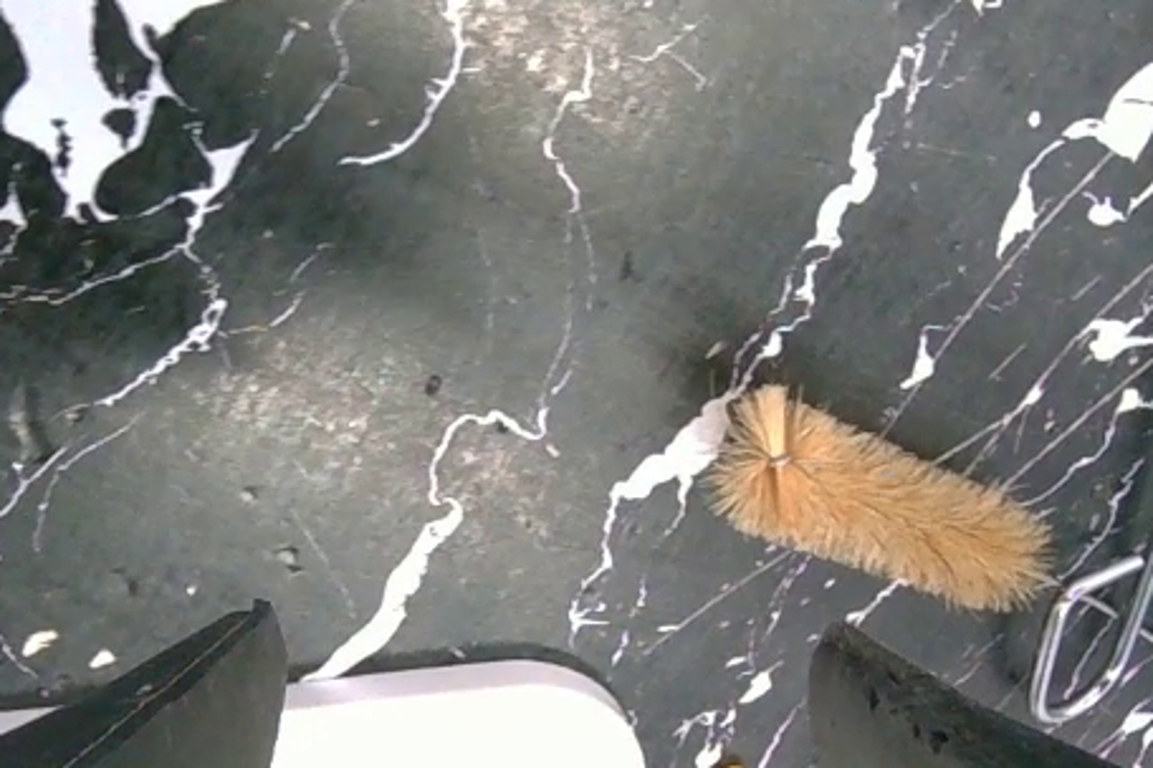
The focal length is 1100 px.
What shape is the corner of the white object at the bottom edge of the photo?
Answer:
Rounded
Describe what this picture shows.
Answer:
A tan bristly brush with a metal wire loop lies on a dark marble-patterned surface with white veins, with a white object and two dark gripper fingers at the bottom edge.
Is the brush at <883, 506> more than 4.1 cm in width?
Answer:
No.
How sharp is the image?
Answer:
Slightly soft and grainy
